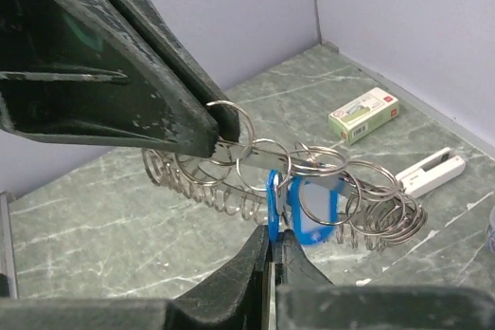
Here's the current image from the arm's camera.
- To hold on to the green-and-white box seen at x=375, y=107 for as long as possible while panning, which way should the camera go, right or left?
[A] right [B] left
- [A]
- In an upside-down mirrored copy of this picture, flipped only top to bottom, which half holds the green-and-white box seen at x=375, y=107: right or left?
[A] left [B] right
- [B]
